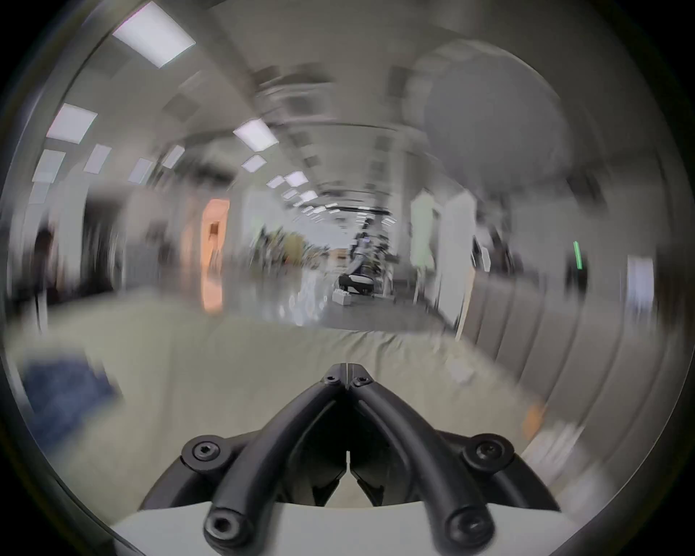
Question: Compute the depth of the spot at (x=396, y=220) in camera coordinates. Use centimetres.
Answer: 613.9 cm

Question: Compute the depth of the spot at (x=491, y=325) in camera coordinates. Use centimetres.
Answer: 73.8 cm

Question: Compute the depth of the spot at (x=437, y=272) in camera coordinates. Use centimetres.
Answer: 350.4 cm

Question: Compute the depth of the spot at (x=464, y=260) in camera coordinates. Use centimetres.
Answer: 244.4 cm

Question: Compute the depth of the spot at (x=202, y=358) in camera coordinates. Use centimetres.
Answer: 48.2 cm

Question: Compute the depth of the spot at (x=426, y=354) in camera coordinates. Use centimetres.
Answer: 75.0 cm

